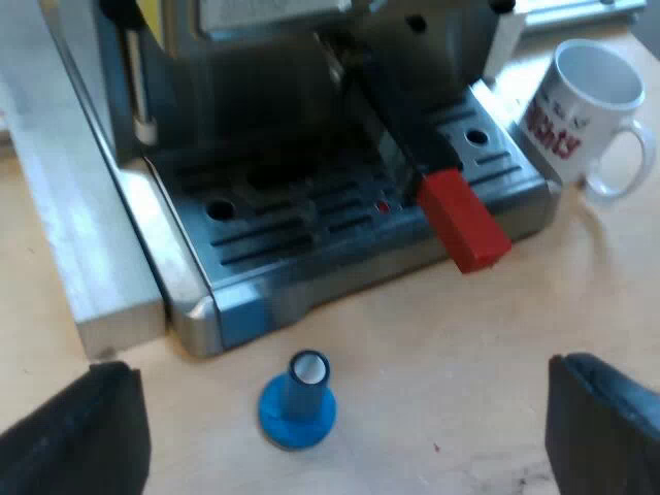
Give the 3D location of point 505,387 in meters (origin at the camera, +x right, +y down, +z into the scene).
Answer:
(0.120, 0.089, 0.449)

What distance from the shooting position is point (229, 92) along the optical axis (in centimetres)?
41.8

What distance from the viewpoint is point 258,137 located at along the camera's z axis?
461 millimetres

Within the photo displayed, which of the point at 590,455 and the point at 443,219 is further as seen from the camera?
the point at 443,219

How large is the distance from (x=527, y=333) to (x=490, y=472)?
0.116m

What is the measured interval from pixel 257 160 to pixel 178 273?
0.355 feet

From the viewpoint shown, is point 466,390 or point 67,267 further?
point 466,390

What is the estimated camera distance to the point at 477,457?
1.363 ft

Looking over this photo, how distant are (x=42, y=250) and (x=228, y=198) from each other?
0.451 ft

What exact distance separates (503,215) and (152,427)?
291 mm

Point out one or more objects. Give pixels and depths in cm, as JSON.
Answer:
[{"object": "silver espresso machine", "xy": [309, 83], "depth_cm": 44.7}]

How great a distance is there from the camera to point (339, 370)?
0.432m

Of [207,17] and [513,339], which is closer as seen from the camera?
[207,17]

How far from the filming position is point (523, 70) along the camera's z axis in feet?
2.163

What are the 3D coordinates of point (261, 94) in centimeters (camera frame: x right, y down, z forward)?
(-5.3, -11.7, 43.4)

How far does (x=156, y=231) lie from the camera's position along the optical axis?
40.5cm

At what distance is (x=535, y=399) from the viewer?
1.468 ft

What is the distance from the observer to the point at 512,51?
2.008ft
